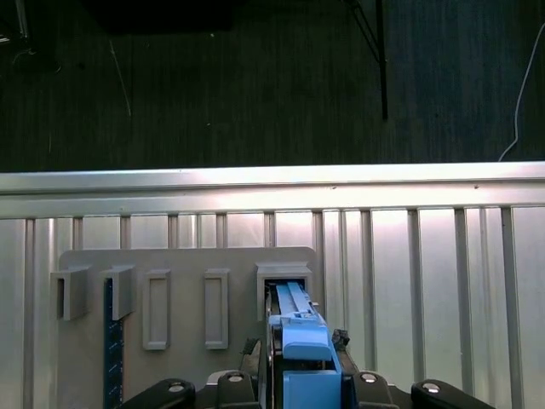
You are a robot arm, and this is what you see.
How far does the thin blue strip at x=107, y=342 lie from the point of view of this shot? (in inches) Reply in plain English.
The distance between the lens and the thin blue strip at x=107, y=342 is 9.5 inches.

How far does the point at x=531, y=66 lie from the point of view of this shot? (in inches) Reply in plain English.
The distance between the lens and the point at x=531, y=66 is 44.6 inches.

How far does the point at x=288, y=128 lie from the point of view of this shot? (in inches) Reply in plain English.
The distance between the lens and the point at x=288, y=128 is 42.9 inches.

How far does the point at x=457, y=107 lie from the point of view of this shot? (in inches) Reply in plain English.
The distance between the lens and the point at x=457, y=107 is 43.9 inches.

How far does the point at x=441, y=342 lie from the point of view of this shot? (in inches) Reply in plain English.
The distance between the lens and the point at x=441, y=342 is 10.7 inches.

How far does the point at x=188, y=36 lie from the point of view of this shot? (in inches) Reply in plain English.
The distance between the lens and the point at x=188, y=36 is 43.6 inches.

